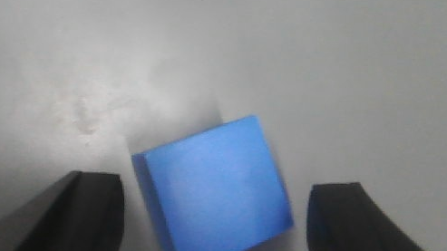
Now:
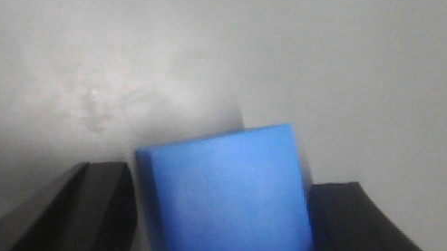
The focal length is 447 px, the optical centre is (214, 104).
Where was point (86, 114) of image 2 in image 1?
[78, 119]
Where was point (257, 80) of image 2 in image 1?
[227, 83]
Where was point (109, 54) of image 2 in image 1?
[96, 66]
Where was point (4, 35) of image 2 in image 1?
[5, 54]
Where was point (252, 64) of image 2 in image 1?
[222, 70]
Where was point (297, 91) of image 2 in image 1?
[263, 91]
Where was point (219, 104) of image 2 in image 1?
[194, 106]
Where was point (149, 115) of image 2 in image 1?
[133, 117]
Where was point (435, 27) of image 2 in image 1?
[386, 31]
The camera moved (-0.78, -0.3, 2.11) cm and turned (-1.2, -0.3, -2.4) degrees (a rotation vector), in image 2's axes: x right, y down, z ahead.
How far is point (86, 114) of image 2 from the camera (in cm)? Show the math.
Match in image 1: (78, 119)
Lens distortion: small
Without the rotation = (78, 119) rotated by (1.2, 0.3, 2.4) degrees = (80, 104)
Shift in y = 104 - 114 = -10 px
Pixels from centre = 104 - 104 = 0 px
Depth = (focal length * move down - pixels from centre * move ahead) / shift = (447 * (-0.3) - 0 * 2.11) / (-10) = (-134.1 - 0) / (-10) = -134.1 / (-10) = 13.4 cm
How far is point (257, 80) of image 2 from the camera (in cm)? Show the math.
Match in image 1: (227, 83)
Lens distortion: small
Without the rotation = (227, 83) rotated by (1.2, 0.3, 2.4) degrees = (230, 74)
Shift in x = 230 - 257 = -27 px
Pixels from centre = 230 - 214 = 16 px
Depth = (focal length * move right - pixels from centre * move ahead) / shift = (447 * (-0.78) - 16 * 2.11) / (-27) = (-348.66 - 33.76) / (-27) = -382.42 / (-27) = 14.2 cm
